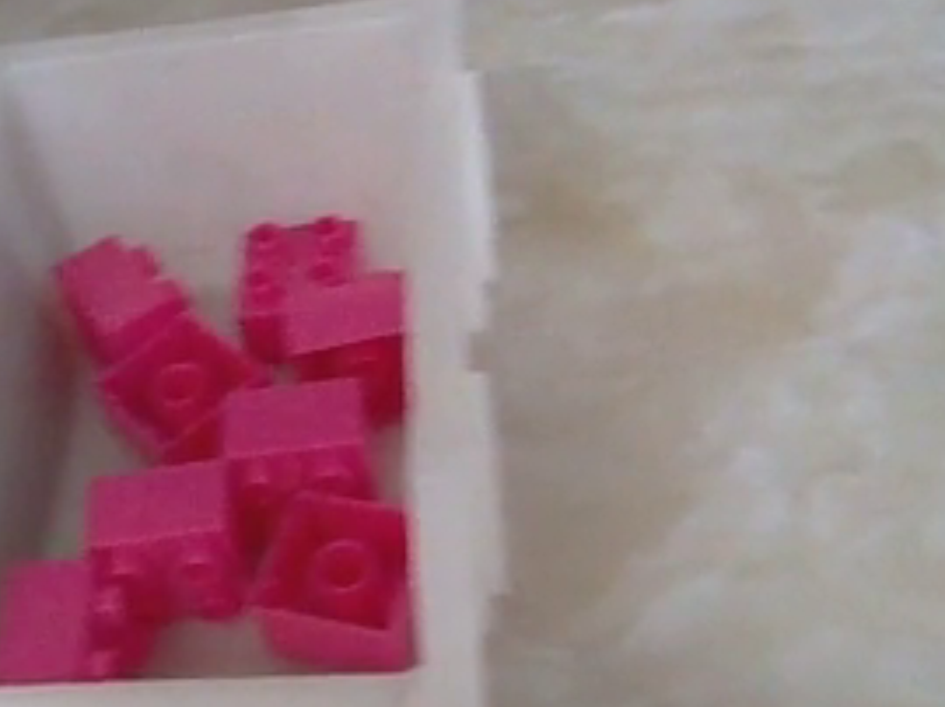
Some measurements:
Is the pink lego located at (162, 526)'s width under 2 inches? True or false?

true

